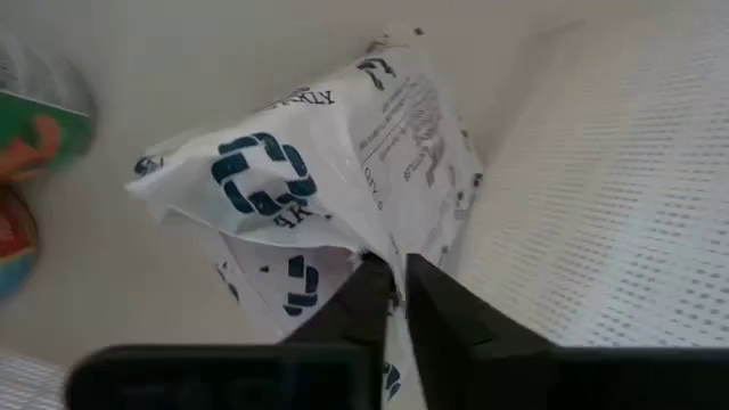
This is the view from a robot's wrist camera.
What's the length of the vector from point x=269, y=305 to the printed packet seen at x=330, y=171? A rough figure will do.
5 centimeters
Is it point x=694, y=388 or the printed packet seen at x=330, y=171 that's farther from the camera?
the printed packet seen at x=330, y=171
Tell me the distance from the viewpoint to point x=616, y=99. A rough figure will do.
18 centimeters
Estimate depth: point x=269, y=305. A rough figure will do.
11 centimeters
